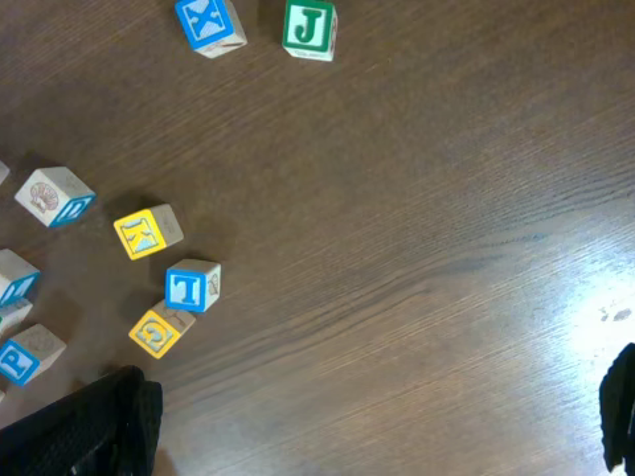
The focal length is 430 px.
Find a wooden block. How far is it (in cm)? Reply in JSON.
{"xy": [148, 230], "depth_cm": 30.6}
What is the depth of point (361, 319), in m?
0.348
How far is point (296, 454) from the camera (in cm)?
37.8
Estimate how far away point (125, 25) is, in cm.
30.8
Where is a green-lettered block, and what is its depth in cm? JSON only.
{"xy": [311, 24], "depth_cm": 27.5}
